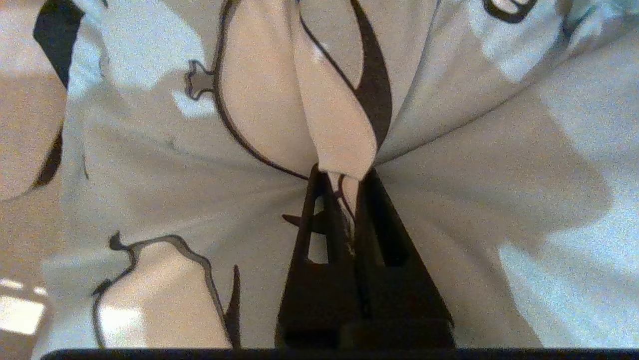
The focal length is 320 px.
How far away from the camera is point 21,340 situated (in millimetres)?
665

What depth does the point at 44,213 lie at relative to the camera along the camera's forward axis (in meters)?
0.638

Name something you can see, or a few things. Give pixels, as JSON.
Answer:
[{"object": "penguin pillow", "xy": [449, 150]}]

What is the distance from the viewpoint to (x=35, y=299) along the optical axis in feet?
2.169

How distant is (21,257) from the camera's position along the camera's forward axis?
2.095 ft
